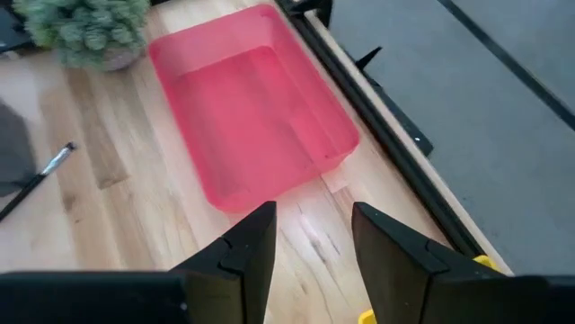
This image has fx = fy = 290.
In this picture, how far from the camera is the spot at [138, 165] (m)? Roughly is fine. Answer: 0.39 metres
Camera distance of the spot at [478, 51] (m)? Roughly is fine. Answer: 1.63 metres
Who's closer to the camera, the spot at [549, 171] or the spot at [60, 29]? Answer: the spot at [60, 29]
Tell me the depth offset from the spot at [530, 260] to the spot at [552, 105]. Answer in m. Roughly is fine. Answer: 0.31 metres
